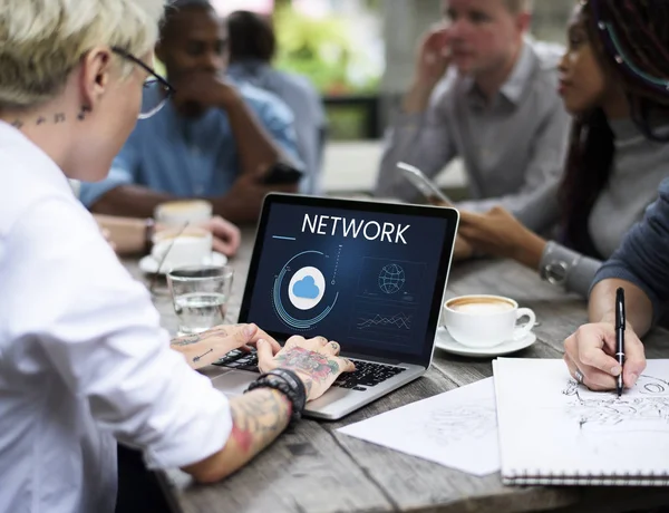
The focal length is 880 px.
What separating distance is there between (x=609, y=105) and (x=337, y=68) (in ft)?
10.5

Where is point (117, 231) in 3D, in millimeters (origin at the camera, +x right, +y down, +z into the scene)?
(-529, -61, 2146)

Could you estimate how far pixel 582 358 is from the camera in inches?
45.1

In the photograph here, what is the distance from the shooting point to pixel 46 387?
1.01 meters

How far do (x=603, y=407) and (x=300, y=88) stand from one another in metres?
3.15

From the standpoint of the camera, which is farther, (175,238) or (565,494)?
(175,238)

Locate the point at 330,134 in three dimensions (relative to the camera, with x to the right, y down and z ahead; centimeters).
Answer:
(-2, -72, 518)

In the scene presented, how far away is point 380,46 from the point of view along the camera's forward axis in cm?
493

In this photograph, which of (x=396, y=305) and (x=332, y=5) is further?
(x=332, y=5)

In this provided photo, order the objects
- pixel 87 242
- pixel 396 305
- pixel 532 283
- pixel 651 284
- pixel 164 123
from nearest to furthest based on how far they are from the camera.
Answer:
1. pixel 87 242
2. pixel 396 305
3. pixel 651 284
4. pixel 532 283
5. pixel 164 123

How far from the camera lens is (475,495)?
0.89 m

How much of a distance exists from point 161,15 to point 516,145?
1988 millimetres

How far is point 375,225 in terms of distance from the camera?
51.0 inches

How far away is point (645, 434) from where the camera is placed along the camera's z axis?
0.99 metres

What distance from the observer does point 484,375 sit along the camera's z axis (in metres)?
1.24

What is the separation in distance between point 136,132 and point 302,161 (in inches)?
45.4

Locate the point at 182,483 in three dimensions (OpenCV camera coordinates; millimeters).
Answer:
(-163, 243, 943)

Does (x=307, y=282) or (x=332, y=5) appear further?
(x=332, y=5)

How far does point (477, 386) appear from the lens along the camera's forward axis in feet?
3.89

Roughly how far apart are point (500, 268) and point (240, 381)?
35.7 inches

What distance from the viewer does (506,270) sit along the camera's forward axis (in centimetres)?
192

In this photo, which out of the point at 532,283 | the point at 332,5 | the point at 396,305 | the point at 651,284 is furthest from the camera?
the point at 332,5

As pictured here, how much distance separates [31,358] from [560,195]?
1479 mm
